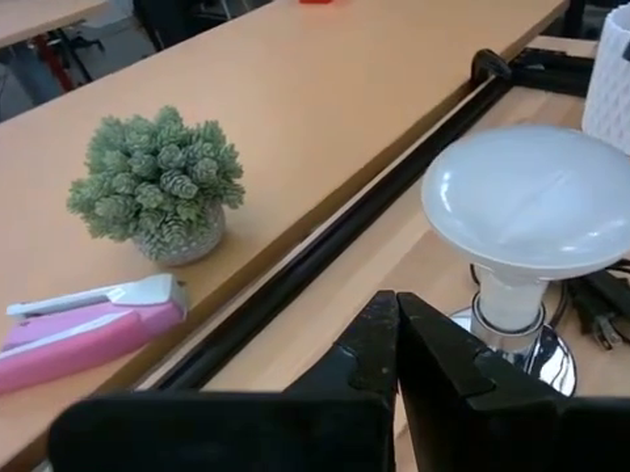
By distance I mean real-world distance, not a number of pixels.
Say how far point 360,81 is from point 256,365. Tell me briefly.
The 3D distance between point 360,81 and point 256,365 comes to 0.513 m.
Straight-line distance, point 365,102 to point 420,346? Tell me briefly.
Point 365,102 and point 420,346 sit about 0.595 m from each other.
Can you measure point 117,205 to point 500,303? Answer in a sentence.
The segment joining point 117,205 and point 500,303 has a length of 0.296 m.
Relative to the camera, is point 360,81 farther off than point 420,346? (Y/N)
Y
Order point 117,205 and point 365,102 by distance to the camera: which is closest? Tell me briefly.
Depth-wise, of point 117,205 and point 365,102, the nearer is point 117,205.
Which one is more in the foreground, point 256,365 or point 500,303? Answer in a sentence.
Between point 256,365 and point 500,303, the one that comes first in depth is point 500,303.
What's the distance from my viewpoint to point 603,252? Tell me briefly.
From the lens, point 603,252 is about 0.150 m away.
